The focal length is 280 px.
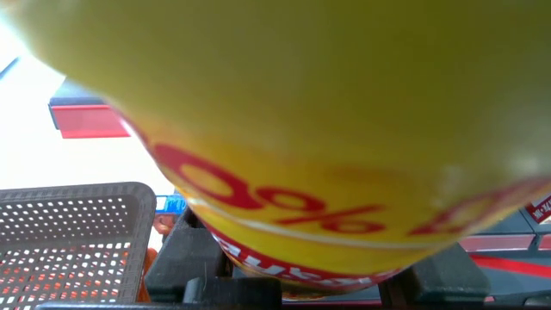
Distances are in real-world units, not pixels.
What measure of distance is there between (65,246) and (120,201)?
0.327 feet

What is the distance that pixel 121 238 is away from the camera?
0.326 meters

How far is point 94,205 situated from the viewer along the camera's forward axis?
11.78 inches

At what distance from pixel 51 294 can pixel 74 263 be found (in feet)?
0.108

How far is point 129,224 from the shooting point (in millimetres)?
315

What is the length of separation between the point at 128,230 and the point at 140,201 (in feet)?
0.203

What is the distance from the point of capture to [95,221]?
31.3cm

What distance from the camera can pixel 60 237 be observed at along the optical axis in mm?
323

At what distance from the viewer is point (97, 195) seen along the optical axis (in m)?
0.292

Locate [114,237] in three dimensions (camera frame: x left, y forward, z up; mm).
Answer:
(184, 326, -92)

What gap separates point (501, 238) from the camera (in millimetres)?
535

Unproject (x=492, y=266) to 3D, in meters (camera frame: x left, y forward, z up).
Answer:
(-0.445, 0.577, -0.224)

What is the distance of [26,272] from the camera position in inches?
12.04

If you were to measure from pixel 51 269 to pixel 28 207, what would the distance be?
72 mm

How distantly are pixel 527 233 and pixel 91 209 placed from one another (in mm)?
709

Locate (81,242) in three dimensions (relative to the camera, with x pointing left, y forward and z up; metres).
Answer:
(0.222, 0.326, -0.098)

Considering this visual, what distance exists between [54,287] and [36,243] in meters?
0.061

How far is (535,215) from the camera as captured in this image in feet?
1.777
